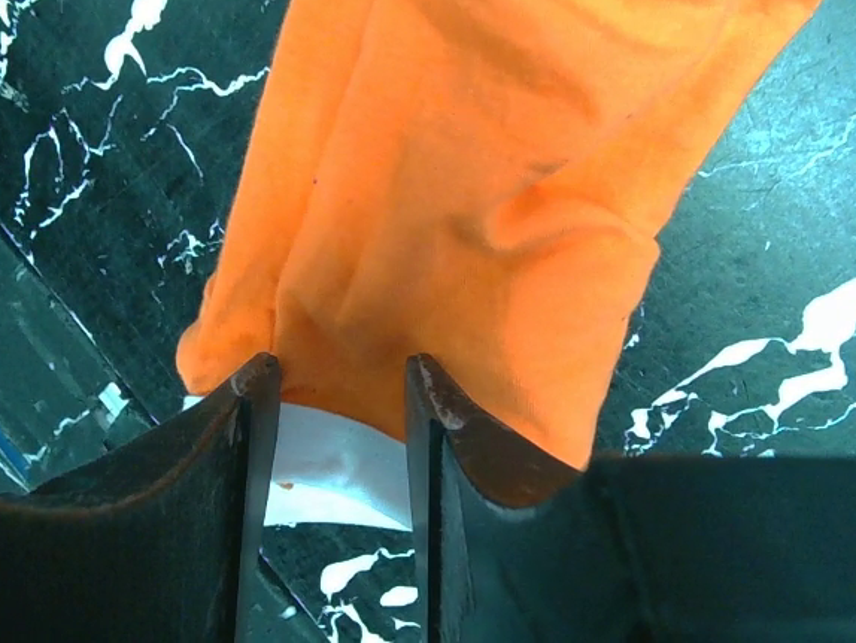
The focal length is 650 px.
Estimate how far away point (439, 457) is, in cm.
8.8
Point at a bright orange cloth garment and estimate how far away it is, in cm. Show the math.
Position in the image: (518, 69)
Endpoints: (267, 87), (673, 207)
Apparent span = sqrt((673 - 267)^2 + (207 - 87)^2) = 423 px
Real span: about 9.2 cm
Depth = focal length * real span / apparent span = 650 * 9.2 / 423 = 14.1 cm
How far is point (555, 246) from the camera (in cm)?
13.7
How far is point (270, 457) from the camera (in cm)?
13.8
